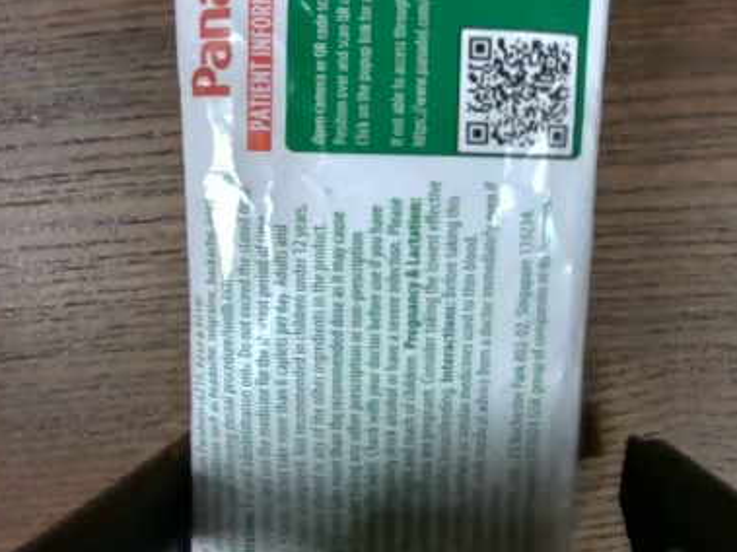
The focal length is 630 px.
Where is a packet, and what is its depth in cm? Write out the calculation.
Location: (391, 4)
Opposite edges: (187, 235), (590, 235)
Span in the image = 590 - 187 = 403 px
Physical span ≈ 4.7 cm
Depth = focal length * physical span / span in the image = 630 * 4.7 / 403 = 7.3 cm
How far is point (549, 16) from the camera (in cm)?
7.0
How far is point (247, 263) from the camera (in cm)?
7.3
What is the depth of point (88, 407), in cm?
10.8
